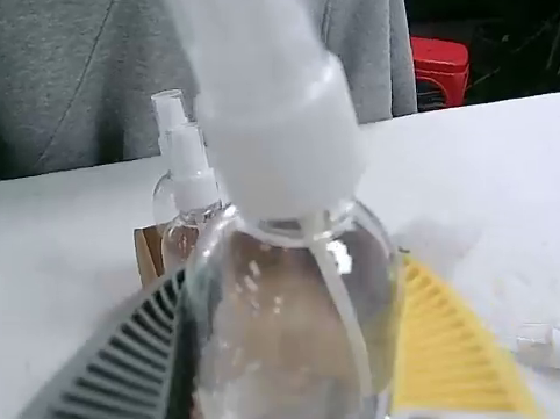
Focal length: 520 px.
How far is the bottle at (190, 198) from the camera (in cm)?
27.1
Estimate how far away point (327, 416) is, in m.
0.095
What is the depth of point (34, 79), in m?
0.467
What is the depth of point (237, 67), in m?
0.079
